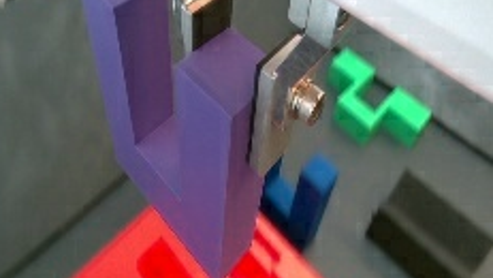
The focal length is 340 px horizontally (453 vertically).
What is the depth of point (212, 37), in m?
0.143
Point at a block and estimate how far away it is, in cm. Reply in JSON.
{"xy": [410, 229], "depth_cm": 38.8}
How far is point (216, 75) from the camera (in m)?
0.131
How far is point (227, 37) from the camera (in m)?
0.143
